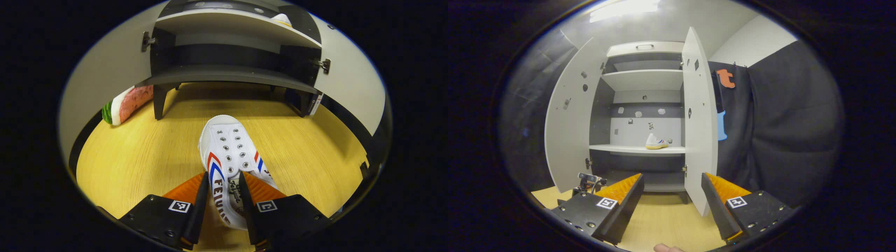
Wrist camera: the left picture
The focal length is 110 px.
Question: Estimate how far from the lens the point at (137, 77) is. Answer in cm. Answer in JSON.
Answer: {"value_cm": 13.8}

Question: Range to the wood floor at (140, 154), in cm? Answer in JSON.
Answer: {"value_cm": 16.9}

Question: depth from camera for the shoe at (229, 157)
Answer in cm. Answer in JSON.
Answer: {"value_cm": 15.0}

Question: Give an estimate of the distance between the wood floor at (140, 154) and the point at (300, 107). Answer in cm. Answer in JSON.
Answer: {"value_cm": 47.0}

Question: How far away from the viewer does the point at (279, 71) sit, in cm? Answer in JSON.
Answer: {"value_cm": 40.0}

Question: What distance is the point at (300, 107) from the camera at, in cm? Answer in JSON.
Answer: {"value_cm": 31.2}

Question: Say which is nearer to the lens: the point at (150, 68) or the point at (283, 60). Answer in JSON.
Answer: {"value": "point at (150, 68)"}

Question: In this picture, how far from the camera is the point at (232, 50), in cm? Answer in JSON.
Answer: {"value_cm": 36.1}

